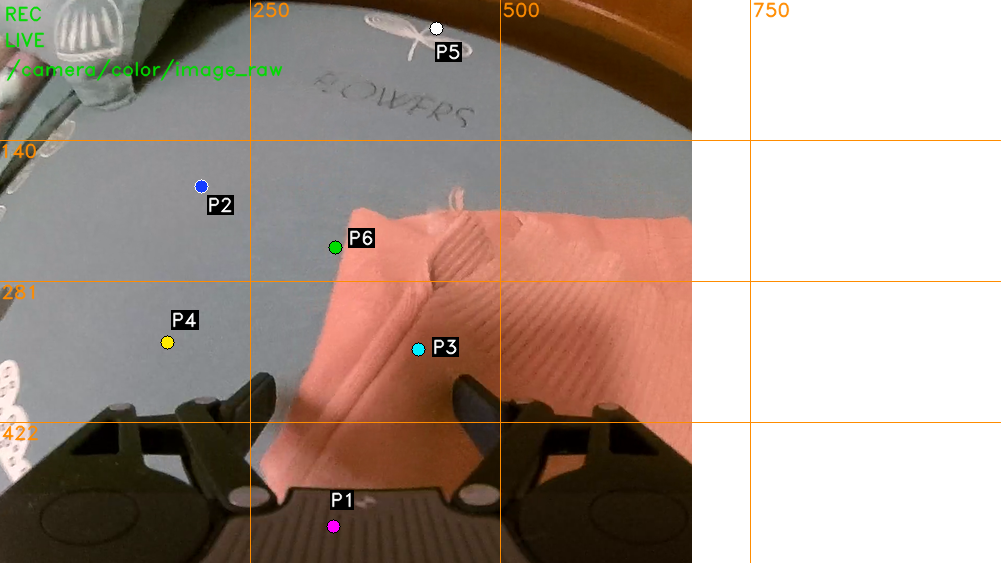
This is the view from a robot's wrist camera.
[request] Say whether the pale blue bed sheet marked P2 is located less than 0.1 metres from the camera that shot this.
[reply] No.
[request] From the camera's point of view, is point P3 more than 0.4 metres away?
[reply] No.
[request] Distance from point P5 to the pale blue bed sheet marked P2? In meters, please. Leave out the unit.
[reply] 0.263
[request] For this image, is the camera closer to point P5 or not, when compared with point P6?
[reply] No.
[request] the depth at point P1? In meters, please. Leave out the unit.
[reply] 0.055
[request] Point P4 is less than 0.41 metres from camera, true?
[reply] Yes.
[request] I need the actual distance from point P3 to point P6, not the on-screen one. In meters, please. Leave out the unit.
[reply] 0.062
